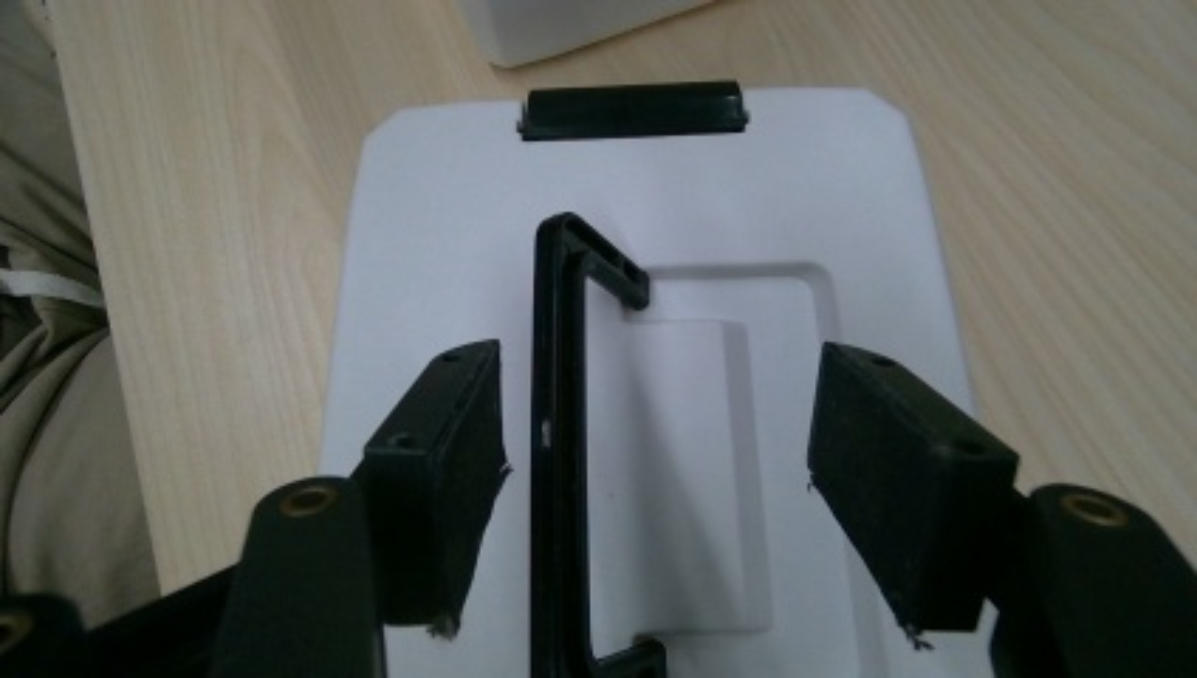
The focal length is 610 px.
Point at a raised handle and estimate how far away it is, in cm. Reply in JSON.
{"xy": [563, 495], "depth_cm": 11.5}
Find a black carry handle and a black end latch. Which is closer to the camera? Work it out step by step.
Black carry handle: at (563, 453), depth ~ 10.2 cm
Black end latch: at (633, 111), depth ~ 18.9 cm
Compare the depths: 10.2 < 18.9
Closer: black carry handle
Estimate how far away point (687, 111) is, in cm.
18.9
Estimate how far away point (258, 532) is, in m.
0.064
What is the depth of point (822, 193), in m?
0.181
